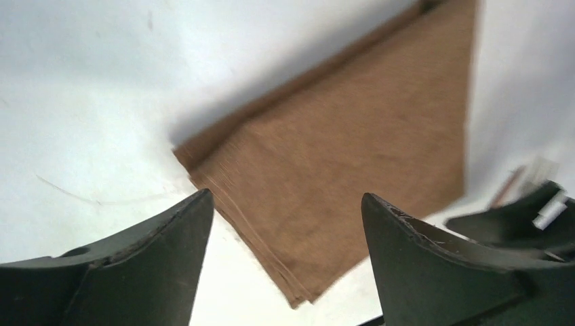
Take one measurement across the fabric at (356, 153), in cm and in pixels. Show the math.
Physical size ≈ 24.4 cm
Edge pixels: (237, 229), (467, 84)
Size in pixels = √((467 - 237)² + (229 - 84)²) = 272 px
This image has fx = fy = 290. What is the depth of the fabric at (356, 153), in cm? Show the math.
Distance from the camera = focal length × physical size / size in pixels = 290 × 24.4 / 272 = 26.0 cm
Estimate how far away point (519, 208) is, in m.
0.329
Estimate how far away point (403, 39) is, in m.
0.212
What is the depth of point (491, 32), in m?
0.250
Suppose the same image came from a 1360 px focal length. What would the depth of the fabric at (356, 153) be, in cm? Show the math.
Distance from the camera = focal length × physical size / size in pixels = 1360 × 24.4 / 272 = 122.0 cm
